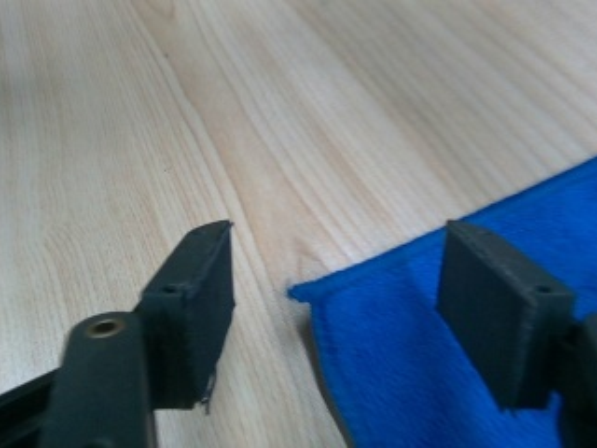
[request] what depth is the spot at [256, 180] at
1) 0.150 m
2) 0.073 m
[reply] 1
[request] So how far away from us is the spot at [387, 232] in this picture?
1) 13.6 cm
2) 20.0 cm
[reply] 1
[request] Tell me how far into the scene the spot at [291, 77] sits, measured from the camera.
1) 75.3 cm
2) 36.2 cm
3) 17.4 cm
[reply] 3
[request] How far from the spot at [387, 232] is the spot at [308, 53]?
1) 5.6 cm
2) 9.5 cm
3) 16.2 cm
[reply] 2
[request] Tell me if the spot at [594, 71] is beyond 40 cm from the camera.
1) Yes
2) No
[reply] 2
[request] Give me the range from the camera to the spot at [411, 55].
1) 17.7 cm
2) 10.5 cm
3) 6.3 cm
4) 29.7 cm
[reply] 1
